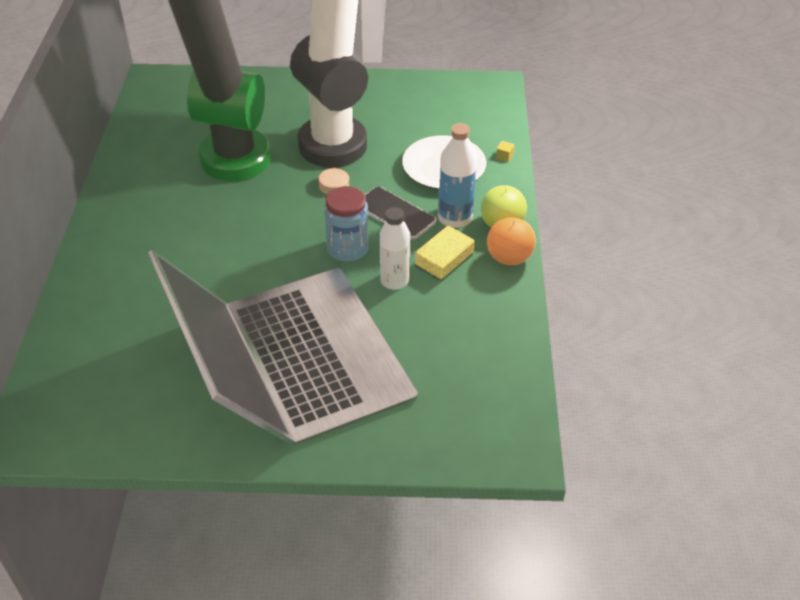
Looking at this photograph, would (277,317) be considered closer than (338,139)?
Yes

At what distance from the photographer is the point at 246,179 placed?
73.22 inches

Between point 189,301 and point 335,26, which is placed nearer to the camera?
point 189,301

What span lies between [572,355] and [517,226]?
2.889ft

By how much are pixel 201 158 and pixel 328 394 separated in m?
0.61

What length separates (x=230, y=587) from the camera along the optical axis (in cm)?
202.7

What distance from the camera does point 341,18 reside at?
5.579 feet

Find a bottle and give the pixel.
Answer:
(394, 250)

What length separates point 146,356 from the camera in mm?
1558

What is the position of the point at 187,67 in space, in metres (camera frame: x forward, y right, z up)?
(2.127, -0.462, 0.505)

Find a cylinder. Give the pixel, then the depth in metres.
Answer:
[332, 180], 1.832 metres

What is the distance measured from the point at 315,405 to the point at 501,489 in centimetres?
30.5

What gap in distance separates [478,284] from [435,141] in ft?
1.26

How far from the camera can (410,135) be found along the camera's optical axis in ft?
6.44

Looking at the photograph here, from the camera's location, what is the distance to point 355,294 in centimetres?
163.9

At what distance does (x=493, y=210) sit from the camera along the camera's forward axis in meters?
1.72

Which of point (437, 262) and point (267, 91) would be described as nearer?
point (437, 262)

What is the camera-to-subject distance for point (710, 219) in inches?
111.38

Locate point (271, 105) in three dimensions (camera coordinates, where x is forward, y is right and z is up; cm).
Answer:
(203.1, -26.7, 40.3)
